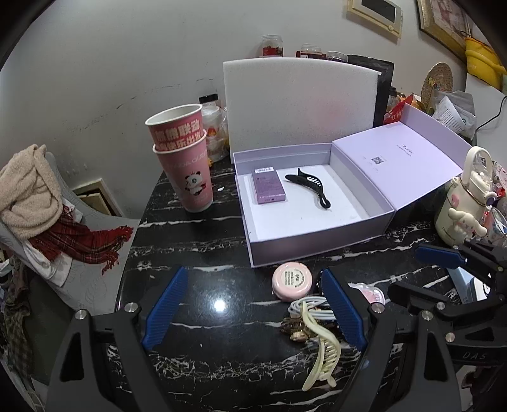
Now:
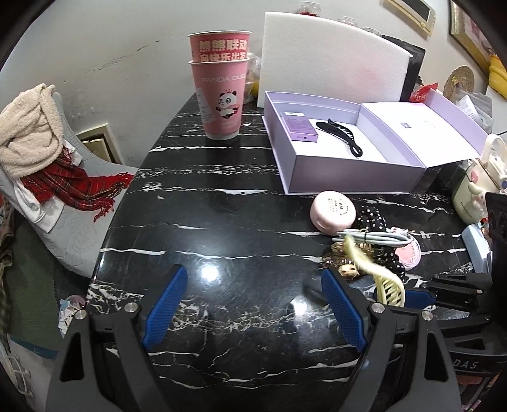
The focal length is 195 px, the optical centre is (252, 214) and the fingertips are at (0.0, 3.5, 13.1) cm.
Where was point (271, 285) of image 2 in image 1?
[239, 346]
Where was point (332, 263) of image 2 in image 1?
[289, 327]
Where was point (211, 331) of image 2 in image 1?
[198, 379]
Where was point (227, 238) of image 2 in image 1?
[205, 312]
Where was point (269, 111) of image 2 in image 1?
[238, 173]
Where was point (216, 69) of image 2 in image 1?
[176, 156]
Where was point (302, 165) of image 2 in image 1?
[259, 249]
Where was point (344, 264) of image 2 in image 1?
[296, 331]
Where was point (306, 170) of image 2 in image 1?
[264, 251]
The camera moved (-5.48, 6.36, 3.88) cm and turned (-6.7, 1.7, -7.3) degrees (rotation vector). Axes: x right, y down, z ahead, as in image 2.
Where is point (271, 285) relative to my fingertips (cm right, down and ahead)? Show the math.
In image 1: (239, 346)
Lens distortion: too large to triangulate
Depth ≈ 16.1 cm
Right of the camera ≈ 1.6 cm
Down from the camera ≈ 6.2 cm
Offset = (right, down, depth) − fingertips = (1.6, 6.2, 16.1) − (0.0, 3.5, 13.1) = (1.6, 2.7, 3.0) cm
If I closed now, would that point be between the fingertips? no
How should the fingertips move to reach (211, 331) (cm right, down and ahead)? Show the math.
In image 1: (198, 379)
Lens distortion: too large to triangulate
Depth ≈ 13.4 cm
Right of the camera ≈ -3.4 cm
Down from the camera ≈ 9.5 cm
Offset = (right, down, depth) − fingertips = (-3.4, 9.5, 13.4) − (0.0, 3.5, 13.1) = (-3.4, 6.0, 0.3) cm
If I closed now, would that point be between the fingertips? no
